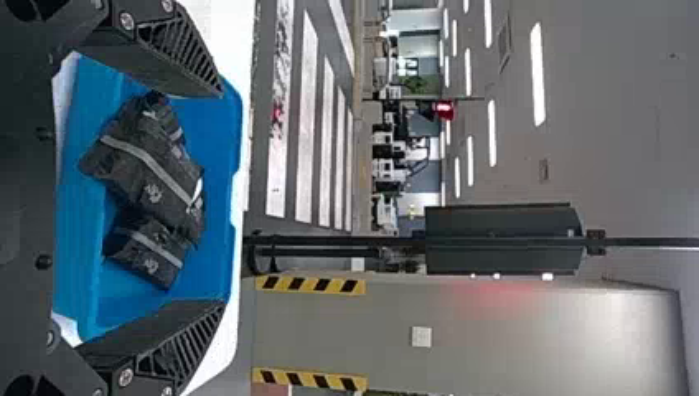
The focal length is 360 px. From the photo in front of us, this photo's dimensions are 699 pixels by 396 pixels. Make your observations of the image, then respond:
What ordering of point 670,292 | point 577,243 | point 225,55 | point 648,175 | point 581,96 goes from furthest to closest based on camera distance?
point 581,96
point 648,175
point 670,292
point 577,243
point 225,55

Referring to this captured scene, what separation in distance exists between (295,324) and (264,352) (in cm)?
29.4

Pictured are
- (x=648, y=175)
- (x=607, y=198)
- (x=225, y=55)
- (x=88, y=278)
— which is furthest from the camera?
(x=607, y=198)

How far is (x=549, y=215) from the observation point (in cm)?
170.0

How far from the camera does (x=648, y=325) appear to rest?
211.4 cm

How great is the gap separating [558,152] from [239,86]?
3.989 meters

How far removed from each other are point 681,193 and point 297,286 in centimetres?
250.3

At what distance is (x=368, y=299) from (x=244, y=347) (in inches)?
34.64

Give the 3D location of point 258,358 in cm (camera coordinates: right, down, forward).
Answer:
(-67.1, 112.4, 246.3)

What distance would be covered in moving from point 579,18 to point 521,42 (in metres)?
1.546

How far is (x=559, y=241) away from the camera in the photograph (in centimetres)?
159.5

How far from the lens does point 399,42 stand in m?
7.090

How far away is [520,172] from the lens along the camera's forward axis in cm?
501.7

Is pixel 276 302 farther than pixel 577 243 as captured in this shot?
Yes

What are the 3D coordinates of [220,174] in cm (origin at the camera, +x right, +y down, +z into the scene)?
(-20.1, -3.3, 53.2)

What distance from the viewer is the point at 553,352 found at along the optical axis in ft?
7.191

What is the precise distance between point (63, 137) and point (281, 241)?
57.57 inches

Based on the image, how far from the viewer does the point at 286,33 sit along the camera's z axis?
319.3cm

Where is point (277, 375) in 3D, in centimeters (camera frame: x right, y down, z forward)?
(-52.7, 122.1, 242.7)

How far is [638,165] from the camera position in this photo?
255.5 centimetres

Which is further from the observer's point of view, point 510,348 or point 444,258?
point 510,348

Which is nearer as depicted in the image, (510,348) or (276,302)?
(510,348)

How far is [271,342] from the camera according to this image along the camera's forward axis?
2.467 m
